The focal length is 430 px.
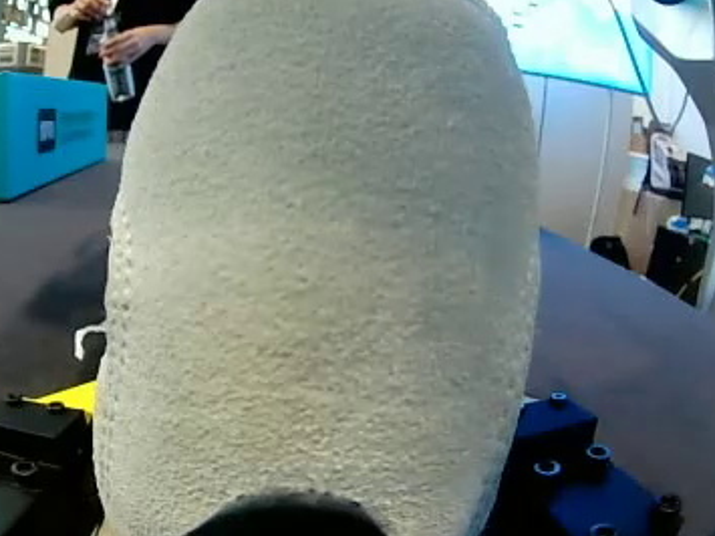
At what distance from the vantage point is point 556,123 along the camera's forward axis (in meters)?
2.363

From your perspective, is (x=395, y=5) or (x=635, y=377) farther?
(x=635, y=377)

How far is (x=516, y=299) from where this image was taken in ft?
0.177

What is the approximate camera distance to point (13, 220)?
28.8cm

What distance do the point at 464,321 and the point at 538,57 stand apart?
2021mm

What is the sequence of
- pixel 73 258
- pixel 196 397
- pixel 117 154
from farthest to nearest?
pixel 117 154
pixel 73 258
pixel 196 397

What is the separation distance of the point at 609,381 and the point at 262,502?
0.209m

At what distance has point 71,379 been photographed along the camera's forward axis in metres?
0.138

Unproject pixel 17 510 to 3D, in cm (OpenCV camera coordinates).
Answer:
(-4.5, 3.7, 3.8)

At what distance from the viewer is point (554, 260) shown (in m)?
0.386

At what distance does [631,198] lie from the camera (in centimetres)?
250.3

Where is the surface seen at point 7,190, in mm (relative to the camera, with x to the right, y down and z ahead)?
(-362, -71, 328)

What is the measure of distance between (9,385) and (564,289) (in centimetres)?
36.0

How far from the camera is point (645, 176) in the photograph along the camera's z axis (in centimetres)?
248.7

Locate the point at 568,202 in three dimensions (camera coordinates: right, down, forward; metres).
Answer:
(1.406, -0.382, 2.541)

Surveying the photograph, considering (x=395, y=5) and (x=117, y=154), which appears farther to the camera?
(x=117, y=154)

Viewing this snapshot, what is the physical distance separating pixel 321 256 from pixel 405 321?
0.040 feet

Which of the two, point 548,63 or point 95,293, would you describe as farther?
point 548,63

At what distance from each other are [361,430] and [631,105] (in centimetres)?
340.4

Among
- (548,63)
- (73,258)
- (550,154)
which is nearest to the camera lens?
(73,258)

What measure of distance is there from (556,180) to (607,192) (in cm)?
45.0

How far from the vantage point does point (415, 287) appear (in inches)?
1.94

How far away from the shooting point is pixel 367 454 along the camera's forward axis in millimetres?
48
